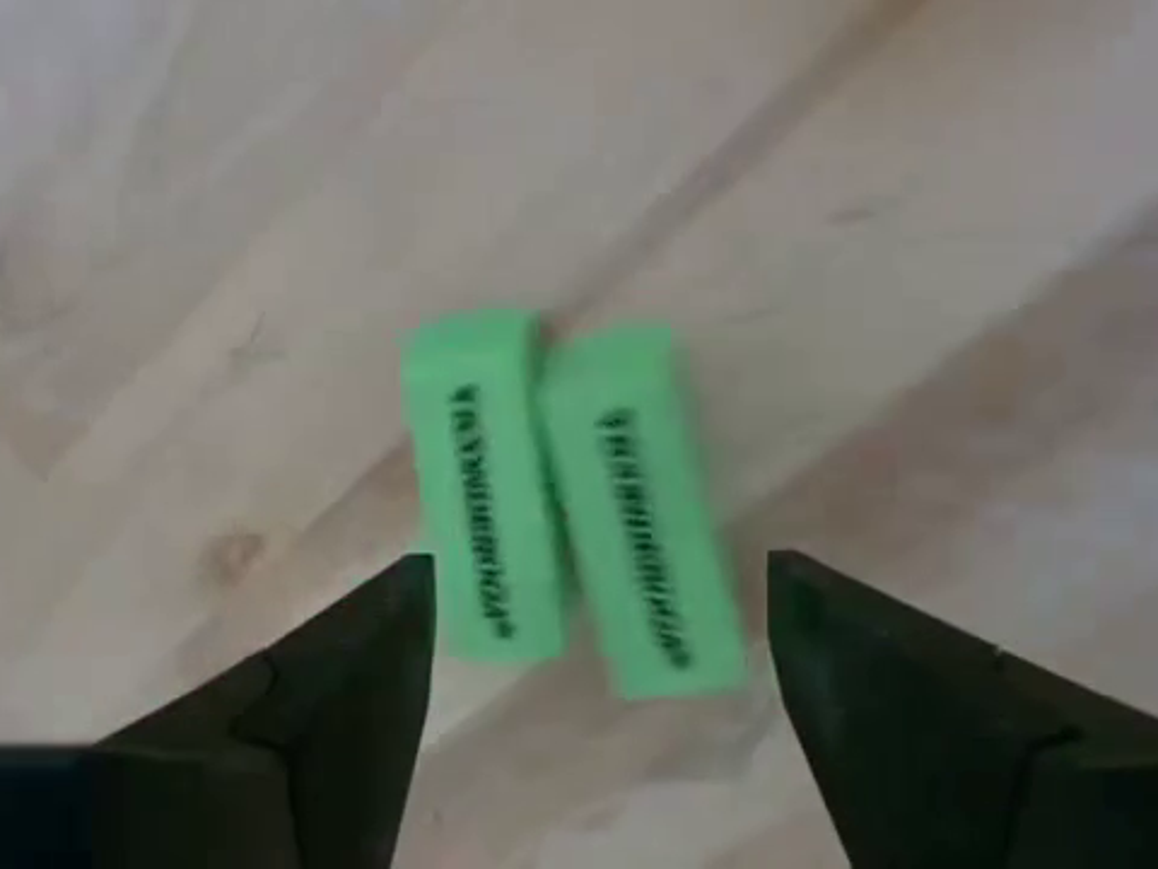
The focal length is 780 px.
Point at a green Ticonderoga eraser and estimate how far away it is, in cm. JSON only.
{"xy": [616, 409], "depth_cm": 11.9}
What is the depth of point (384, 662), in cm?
8.1
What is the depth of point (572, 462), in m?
0.122
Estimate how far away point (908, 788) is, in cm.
7.3
